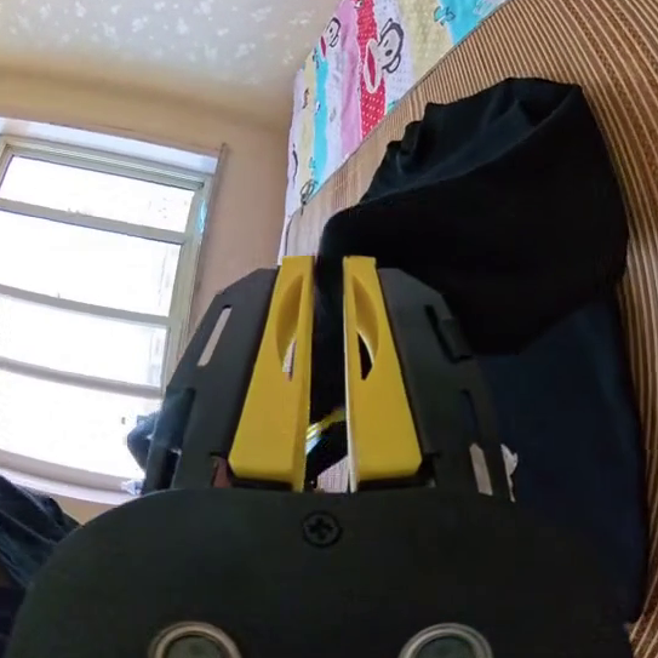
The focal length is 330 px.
Guess how far the point at (x=28, y=312) is from the lens. Give it in feet. Leave out the unit. Answer: 5.0
Say the depth of the point at (x=564, y=15). Give it in feet. Leave out the unit. Answer: 0.9
Is the point at (x=152, y=273) nearer than 10 feet to the camera or not? Write 1 for yes and 0 for no. Answer: 1
Which is more close to camera, the point at (x=199, y=24) or the point at (x=63, y=314)? Answer: point at (x=199, y=24)
What depth would a depth sensor at the camera report for the point at (x=495, y=52)? Give it in feet. Leave out the unit. Answer: 1.3
distance from the point at (x=152, y=273) to the point at (x=495, y=52)? Give it in feet. Leave out the unit. Answer: 6.6
